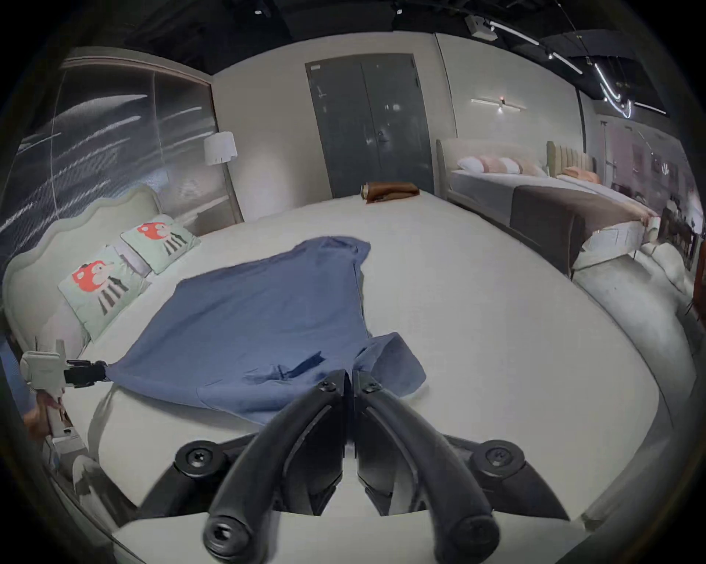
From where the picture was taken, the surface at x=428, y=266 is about 0.393 metres away.
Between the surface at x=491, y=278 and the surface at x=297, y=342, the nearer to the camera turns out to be the surface at x=297, y=342.
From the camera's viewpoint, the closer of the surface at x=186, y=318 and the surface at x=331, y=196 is the surface at x=186, y=318.
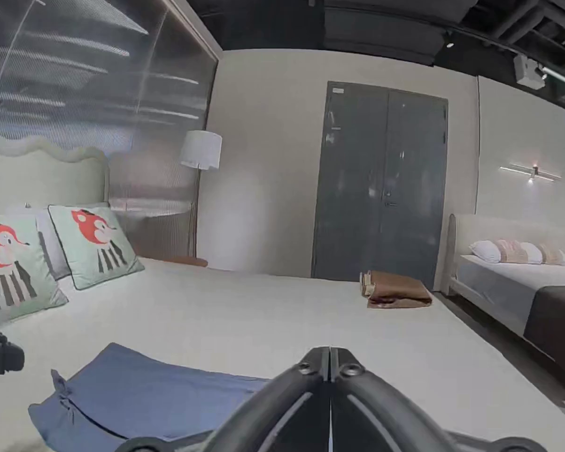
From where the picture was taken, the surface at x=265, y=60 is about 2.874 metres away.
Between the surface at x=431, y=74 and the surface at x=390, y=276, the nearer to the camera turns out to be the surface at x=390, y=276.
